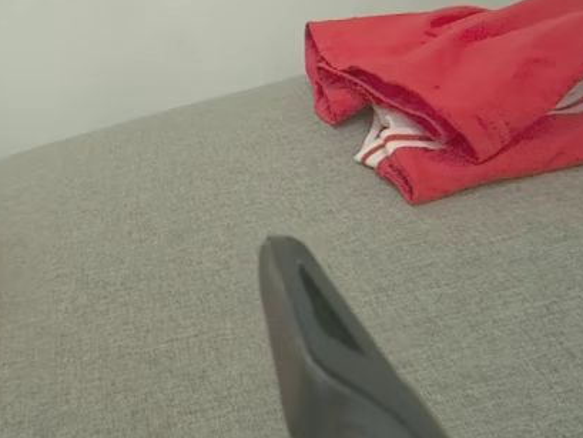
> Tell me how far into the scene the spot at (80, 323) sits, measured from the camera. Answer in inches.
10.4 in
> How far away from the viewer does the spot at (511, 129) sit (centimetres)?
30.0 cm
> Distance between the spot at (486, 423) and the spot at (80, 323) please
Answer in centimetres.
14.7 cm
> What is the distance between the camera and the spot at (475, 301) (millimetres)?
253 mm
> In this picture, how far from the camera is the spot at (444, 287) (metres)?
0.261 m
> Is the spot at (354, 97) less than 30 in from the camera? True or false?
true
